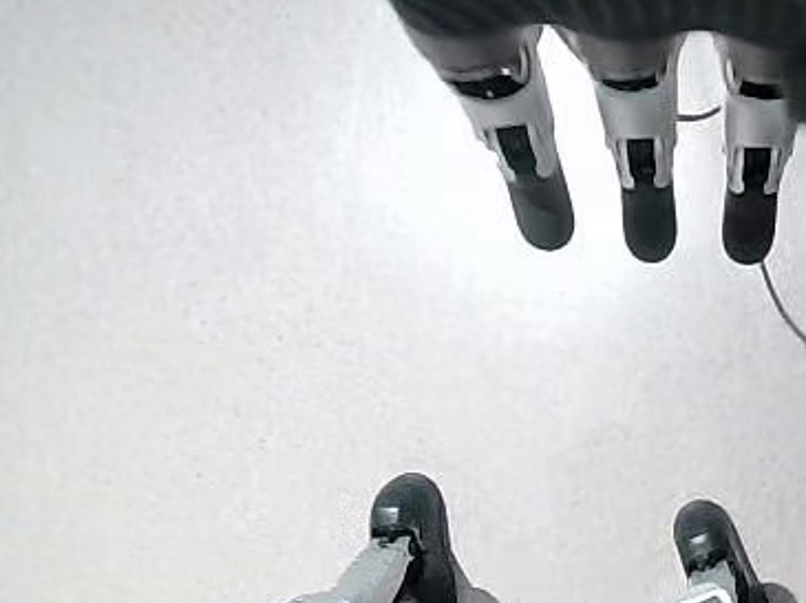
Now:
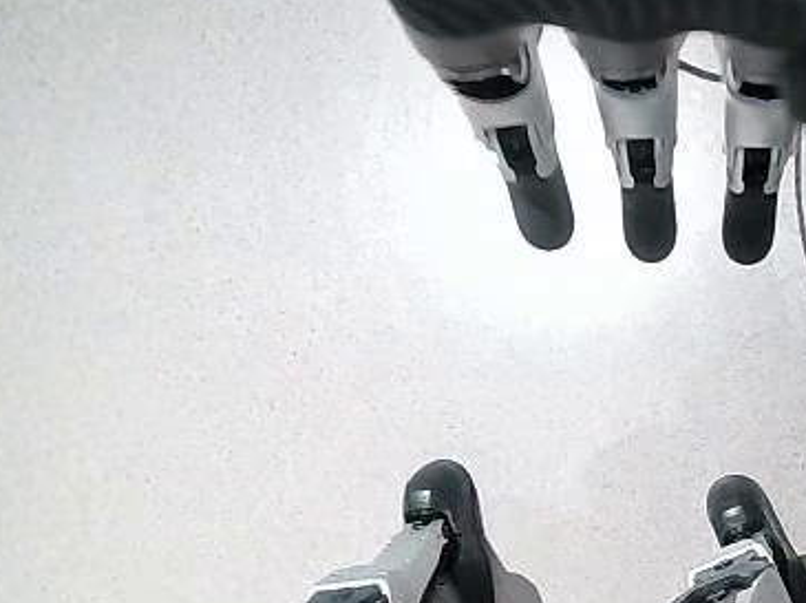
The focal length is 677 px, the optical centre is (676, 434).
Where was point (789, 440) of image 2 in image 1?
[754, 469]
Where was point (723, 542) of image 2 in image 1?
[687, 569]
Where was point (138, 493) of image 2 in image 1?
[98, 494]
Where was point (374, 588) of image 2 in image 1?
out of view
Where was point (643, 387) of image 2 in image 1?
[613, 410]
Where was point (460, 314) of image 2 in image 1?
[430, 329]
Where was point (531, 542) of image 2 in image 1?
[497, 558]
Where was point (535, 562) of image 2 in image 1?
[500, 578]
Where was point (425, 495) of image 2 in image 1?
[392, 512]
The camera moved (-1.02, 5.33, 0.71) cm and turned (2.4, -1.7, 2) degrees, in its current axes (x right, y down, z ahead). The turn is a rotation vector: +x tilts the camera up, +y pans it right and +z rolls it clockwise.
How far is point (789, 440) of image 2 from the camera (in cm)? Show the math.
Match in image 1: (754, 469)
Lens distortion: small
Corrected for the turn = (754, 469) rotated by (-2.4, 1.7, -2) degrees = (776, 495)
Parallax in y = 495 − 440 = 55 px
Pixels from centre = 495 − 434 = 61 px
Depth = (focal length × move down − pixels from centre × move ahead) / parallax = (677 × 5.33 − 61 × 0.71) / 55 = (3608.41 − 43.31) / 55 = 3565.1 / 55 = 64.8 cm
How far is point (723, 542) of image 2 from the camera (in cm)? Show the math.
Match in image 1: (687, 569)
Lens distortion: small
Corrected for the turn = (687, 569) rotated by (-2.4, 1.7, -2) degrees = (713, 598)
Parallax in y = 598 − 542 = 56 px
Pixels from centre = 598 − 434 = 164 px
Depth = (focal length × move down − pixels from centre × move ahead) / parallax = (677 × 5.33 − 164 × 0.71) / 56 = (3608.41 − 116.44) / 56 = 3491.97 / 56 = 62.4 cm
